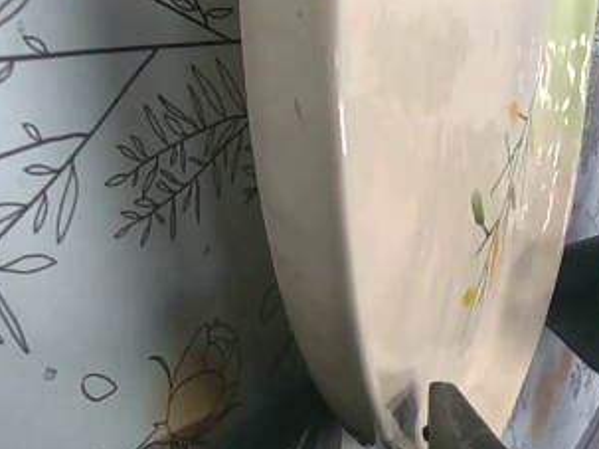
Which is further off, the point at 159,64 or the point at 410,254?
the point at 410,254
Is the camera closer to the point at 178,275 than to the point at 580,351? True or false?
true
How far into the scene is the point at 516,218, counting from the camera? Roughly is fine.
9 inches
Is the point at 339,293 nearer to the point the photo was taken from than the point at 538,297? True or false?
true
